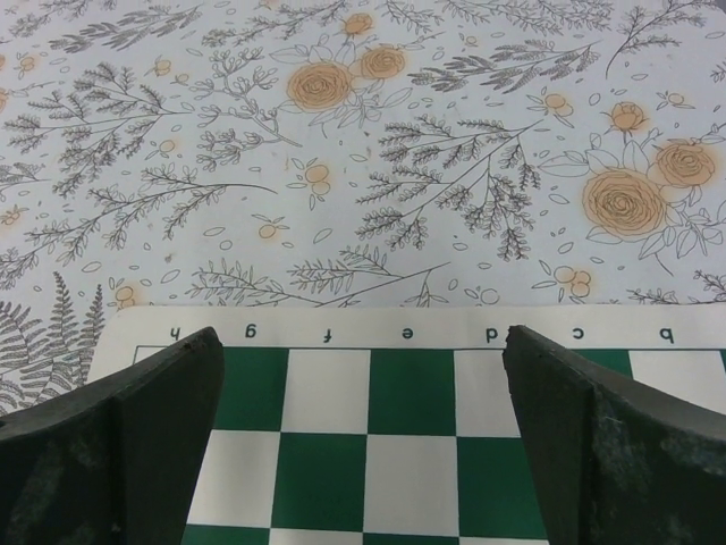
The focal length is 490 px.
How far is the board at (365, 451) laterally from where the fingertips are? [centimetres]
0.1 to the right
